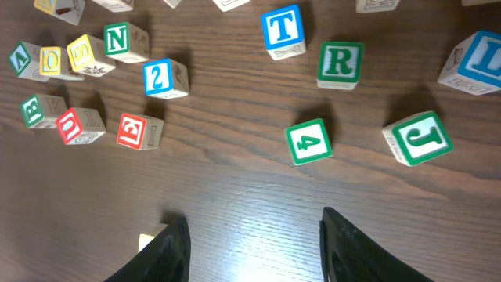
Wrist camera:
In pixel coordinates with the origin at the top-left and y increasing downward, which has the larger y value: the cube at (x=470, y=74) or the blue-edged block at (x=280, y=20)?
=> The cube.
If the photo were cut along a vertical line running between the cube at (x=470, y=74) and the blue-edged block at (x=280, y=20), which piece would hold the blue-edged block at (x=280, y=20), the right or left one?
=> Left.
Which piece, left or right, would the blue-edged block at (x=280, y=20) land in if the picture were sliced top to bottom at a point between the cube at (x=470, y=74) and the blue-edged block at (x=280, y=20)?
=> Left.
